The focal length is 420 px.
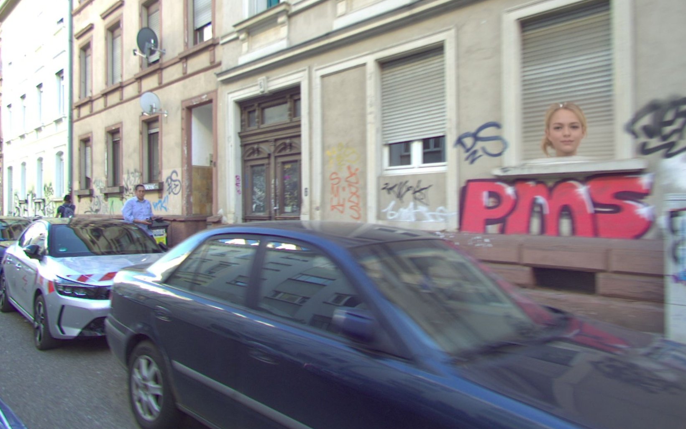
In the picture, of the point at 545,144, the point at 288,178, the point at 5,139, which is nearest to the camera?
the point at 545,144

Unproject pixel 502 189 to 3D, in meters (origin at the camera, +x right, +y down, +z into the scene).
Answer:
(2.06, -0.31, 5.48)

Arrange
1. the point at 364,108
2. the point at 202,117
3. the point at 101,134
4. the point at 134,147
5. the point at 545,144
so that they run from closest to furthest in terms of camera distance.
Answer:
the point at 545,144 < the point at 364,108 < the point at 202,117 < the point at 134,147 < the point at 101,134

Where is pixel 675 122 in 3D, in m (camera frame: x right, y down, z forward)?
(3.39, -0.92, 4.35)

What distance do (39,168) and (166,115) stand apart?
12.0 metres

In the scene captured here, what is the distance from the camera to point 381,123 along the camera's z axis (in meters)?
6.72

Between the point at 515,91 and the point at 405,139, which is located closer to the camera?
the point at 515,91

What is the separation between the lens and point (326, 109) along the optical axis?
7340 millimetres

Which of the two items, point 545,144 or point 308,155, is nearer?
point 545,144

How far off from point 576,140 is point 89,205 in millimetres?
14933

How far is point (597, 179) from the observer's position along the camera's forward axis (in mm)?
4825

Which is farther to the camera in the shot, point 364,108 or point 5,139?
point 5,139

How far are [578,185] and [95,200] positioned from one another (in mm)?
14494

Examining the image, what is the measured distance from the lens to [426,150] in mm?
6472

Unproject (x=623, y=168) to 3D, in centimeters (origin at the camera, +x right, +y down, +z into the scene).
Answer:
(304, -48, 463)

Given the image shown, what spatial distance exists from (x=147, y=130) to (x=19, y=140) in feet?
43.5

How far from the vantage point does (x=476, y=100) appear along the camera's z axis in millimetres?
5641

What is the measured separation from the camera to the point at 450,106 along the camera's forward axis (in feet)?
19.3

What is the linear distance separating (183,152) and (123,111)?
13.0 feet

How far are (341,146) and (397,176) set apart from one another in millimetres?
1231

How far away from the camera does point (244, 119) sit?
30.1 ft

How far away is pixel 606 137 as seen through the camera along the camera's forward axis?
5417 millimetres

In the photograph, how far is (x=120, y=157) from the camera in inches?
503
